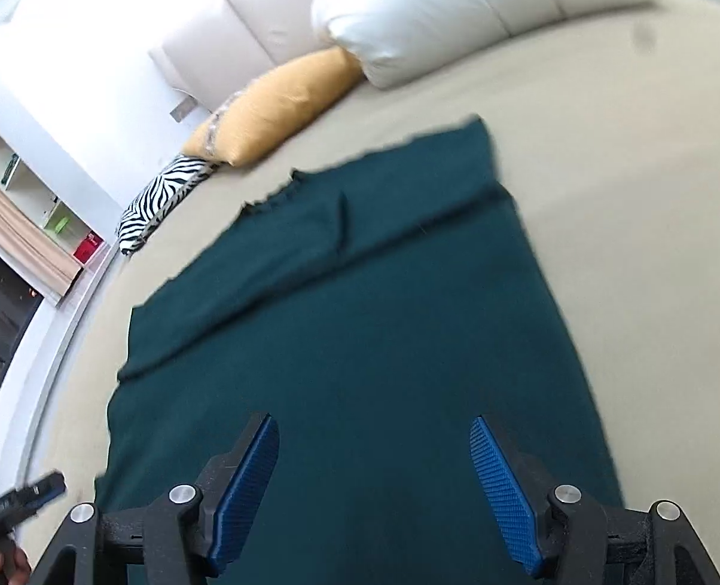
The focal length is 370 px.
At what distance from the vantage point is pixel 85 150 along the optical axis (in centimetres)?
168.1

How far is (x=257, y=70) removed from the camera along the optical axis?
154.1cm

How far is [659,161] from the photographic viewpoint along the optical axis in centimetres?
18.1

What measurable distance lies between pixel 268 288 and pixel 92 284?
67.43 inches

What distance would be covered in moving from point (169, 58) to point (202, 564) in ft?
7.396

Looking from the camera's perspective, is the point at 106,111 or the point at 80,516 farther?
the point at 106,111

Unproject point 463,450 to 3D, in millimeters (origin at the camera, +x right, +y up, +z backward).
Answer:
(46, -69, -150)

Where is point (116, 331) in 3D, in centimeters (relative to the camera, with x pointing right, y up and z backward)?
(-39.7, -5.3, -50.9)

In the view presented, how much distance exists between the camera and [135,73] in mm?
1631

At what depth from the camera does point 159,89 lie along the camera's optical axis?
1744 mm

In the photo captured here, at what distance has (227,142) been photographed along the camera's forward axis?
651mm

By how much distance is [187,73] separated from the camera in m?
1.571

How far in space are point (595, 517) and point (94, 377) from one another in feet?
2.009

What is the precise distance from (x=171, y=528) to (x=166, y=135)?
8.000 ft

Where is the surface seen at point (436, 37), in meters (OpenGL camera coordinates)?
(0.108, 0.386, -0.453)

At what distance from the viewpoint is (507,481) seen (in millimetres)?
73

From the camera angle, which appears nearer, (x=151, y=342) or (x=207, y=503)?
(x=207, y=503)

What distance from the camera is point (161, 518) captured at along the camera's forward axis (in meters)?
0.057

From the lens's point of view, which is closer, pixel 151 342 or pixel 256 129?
pixel 151 342

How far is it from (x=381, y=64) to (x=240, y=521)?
22.78 inches

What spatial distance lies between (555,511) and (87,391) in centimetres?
61.1

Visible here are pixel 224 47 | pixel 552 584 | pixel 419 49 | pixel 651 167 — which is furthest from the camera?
pixel 224 47

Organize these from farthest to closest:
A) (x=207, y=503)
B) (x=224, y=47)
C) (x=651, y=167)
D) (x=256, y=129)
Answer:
(x=224, y=47) > (x=256, y=129) > (x=651, y=167) > (x=207, y=503)
